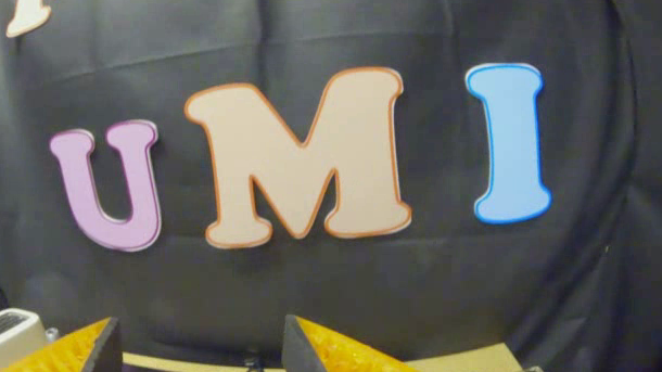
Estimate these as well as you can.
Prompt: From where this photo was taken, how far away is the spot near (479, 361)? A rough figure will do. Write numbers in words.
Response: six hundred one millimetres

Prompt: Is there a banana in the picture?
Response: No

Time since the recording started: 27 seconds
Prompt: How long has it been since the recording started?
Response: It has been 27 seconds since the recording started.

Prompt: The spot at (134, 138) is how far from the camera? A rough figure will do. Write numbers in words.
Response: five hundred sixty-five millimetres

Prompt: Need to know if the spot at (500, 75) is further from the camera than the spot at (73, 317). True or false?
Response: false

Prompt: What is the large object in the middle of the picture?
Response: A cut-out letter M

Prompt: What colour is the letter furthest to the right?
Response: Blue

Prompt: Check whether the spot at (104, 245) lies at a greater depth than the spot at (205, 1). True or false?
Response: true

